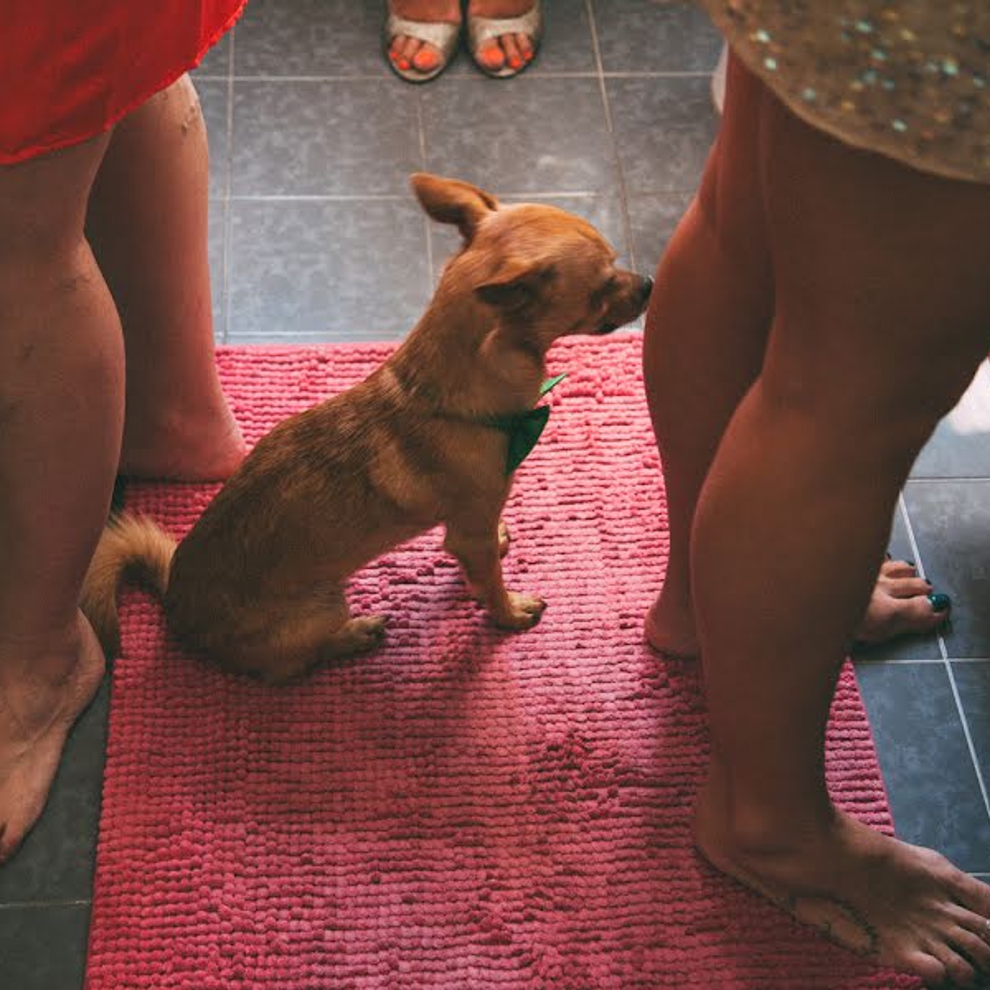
Guess how far the point at (438, 89) is from the lens. Measure in feet. Answer: 6.8ft
What's the z-distance of the small tan dog at (385, 456) from the camera in feet? Answer: 4.8ft
Is the distance from the camera to the point at (593, 70) smaller than the distance from the camera to the point at (419, 373)? Answer: no
In this picture, how far from the camera is the point at (17, 495) in feet? Answer: 4.5ft
How far off is the small tan dog at (385, 456) from the point at (438, 89) in feet? Answer: 2.3ft
